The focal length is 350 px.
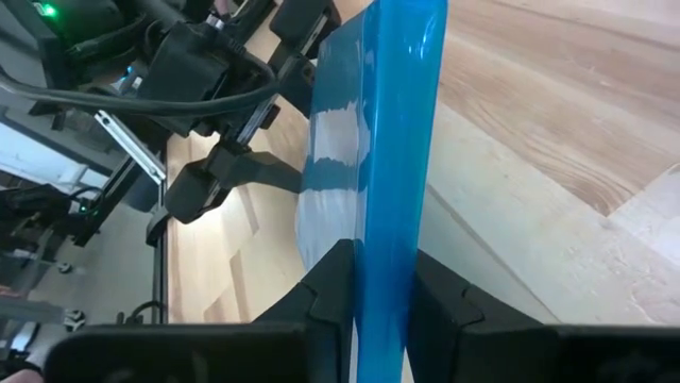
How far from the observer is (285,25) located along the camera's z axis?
0.225m

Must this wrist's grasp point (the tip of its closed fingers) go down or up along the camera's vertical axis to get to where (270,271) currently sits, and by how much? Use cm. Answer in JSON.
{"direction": "down", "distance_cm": 4.3}

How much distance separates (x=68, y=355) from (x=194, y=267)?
0.346 m

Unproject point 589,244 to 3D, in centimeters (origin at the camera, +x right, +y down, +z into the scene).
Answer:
(10.6, 2.1, 14.7)

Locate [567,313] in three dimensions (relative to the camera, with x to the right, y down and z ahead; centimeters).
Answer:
(9.3, 4.9, 14.2)

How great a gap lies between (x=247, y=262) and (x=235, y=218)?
0.061 m

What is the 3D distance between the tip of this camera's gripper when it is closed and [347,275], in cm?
3.0

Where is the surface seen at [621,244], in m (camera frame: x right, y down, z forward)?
(0.114, 0.020, 0.140)

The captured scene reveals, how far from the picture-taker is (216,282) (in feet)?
1.049

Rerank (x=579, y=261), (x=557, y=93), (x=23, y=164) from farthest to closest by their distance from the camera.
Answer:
(x=23, y=164) → (x=557, y=93) → (x=579, y=261)

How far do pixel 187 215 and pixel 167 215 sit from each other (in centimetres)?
24.6

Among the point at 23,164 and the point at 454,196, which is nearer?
the point at 454,196

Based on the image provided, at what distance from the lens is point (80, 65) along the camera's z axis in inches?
7.20

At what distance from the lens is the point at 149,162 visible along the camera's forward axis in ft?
1.780

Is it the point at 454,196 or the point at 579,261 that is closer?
the point at 579,261

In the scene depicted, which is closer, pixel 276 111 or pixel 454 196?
pixel 454 196

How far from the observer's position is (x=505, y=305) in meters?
0.066

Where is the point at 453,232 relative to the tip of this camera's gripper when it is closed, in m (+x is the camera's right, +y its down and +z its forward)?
(0.051, 0.003, 0.081)

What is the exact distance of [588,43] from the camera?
0.187 metres

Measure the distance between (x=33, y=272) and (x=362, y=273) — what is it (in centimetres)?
488.1

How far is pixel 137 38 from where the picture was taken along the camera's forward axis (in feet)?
0.651

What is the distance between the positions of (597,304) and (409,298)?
0.338 ft

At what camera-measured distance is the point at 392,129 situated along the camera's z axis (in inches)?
2.87

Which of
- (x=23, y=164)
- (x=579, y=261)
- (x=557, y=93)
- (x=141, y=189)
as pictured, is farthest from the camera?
(x=23, y=164)

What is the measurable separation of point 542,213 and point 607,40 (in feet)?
0.330

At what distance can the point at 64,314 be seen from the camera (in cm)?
323.4

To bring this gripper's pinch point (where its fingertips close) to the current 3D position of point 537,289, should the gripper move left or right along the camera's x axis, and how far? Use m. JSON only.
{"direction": "right", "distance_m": 0.076}
